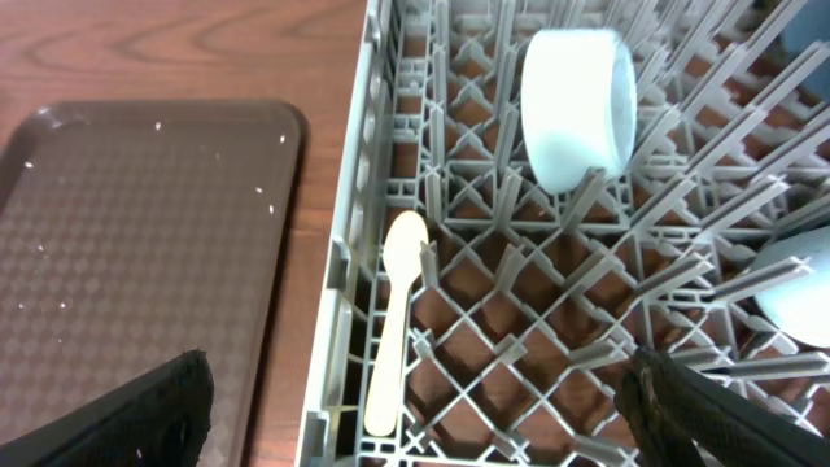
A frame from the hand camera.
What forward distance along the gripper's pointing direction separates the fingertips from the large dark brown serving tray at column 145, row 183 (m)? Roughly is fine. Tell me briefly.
0.31 metres forward.
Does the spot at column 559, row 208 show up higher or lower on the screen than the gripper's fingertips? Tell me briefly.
The spot at column 559, row 208 is higher in the camera image.
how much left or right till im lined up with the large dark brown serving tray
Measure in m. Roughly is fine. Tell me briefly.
0.25 metres left, more or less.
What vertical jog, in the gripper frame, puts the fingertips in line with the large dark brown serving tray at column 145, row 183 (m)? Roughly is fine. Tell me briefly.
Move the gripper 0.05 metres down.
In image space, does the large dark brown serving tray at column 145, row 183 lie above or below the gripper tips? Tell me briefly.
The large dark brown serving tray at column 145, row 183 appears above the gripper tips in the shot.
